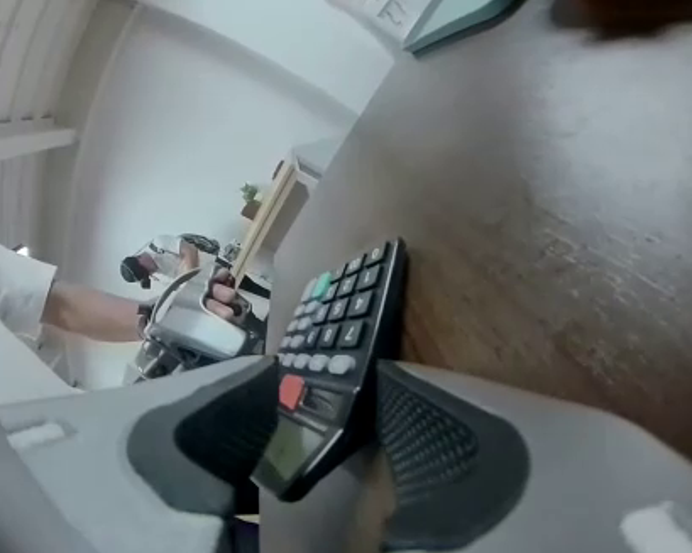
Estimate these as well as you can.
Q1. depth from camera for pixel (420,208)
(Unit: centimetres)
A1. about 17.5 centimetres

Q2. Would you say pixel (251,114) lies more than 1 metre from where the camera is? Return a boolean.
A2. true

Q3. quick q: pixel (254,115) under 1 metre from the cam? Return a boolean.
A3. false

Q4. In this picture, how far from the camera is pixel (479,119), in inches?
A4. about 5.8 inches

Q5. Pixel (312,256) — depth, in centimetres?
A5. about 33.4 centimetres

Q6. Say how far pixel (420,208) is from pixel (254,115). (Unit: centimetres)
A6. about 237.5 centimetres

